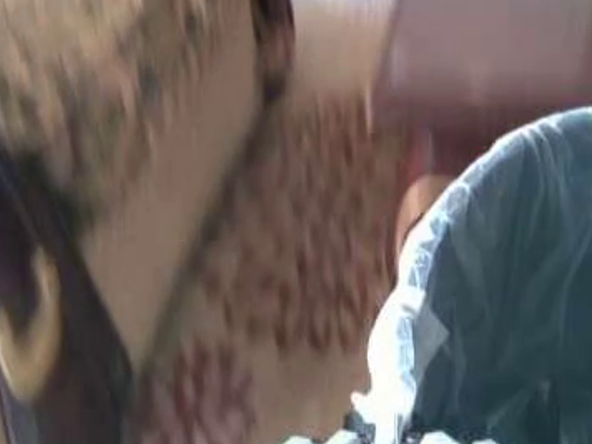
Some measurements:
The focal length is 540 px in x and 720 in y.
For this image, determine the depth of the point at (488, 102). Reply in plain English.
It's about 466 mm away.
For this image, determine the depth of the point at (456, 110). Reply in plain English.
It's about 479 mm away.
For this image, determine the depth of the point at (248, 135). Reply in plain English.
It's about 1210 mm away.
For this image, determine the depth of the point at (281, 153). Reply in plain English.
It's about 1152 mm away.
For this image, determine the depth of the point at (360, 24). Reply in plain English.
It's about 1378 mm away.
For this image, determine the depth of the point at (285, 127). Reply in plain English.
It's about 1202 mm away.
